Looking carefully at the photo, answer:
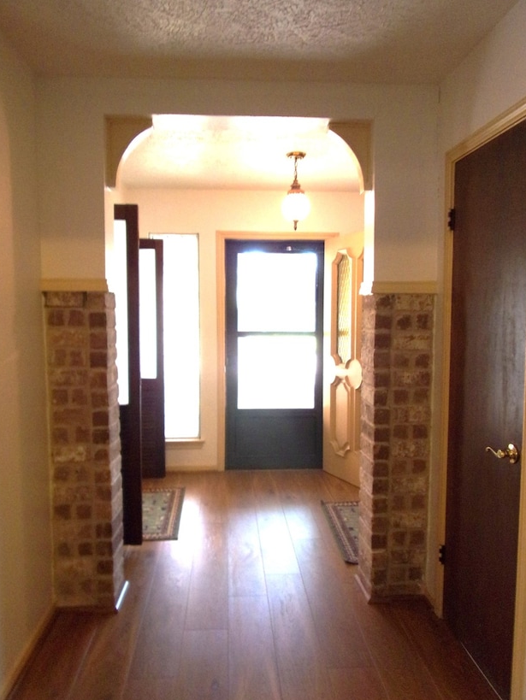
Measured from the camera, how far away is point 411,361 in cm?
249

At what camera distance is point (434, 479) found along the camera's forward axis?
2.52 m

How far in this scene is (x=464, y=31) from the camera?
1980 mm

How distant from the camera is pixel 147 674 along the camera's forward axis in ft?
6.78

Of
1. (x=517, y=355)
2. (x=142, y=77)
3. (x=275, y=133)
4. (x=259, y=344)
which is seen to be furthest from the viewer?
(x=259, y=344)

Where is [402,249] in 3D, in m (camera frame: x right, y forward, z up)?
(0.67, 2.48, 0.49)

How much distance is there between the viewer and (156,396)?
4.40 m

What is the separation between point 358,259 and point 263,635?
275 cm

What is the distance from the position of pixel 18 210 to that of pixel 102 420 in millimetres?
1002

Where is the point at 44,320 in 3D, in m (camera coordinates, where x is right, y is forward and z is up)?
(-1.02, 2.39, 0.14)

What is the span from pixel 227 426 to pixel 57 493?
2313 millimetres

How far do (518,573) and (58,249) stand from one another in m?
2.31

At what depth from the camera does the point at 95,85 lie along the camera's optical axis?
2.36m

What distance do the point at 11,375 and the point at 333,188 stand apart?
324 centimetres

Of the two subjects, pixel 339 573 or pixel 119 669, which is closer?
pixel 119 669

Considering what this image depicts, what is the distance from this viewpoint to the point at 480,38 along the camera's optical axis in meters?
2.04

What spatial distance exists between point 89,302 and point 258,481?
2536 mm

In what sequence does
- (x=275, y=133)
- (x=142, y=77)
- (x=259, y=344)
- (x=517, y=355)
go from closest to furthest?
(x=517, y=355) < (x=142, y=77) < (x=275, y=133) < (x=259, y=344)

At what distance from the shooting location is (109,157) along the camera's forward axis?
244 centimetres

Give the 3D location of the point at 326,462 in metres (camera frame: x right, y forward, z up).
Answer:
(0.58, 4.67, -1.03)

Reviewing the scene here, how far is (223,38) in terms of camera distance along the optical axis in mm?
2014

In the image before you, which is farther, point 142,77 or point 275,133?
point 275,133
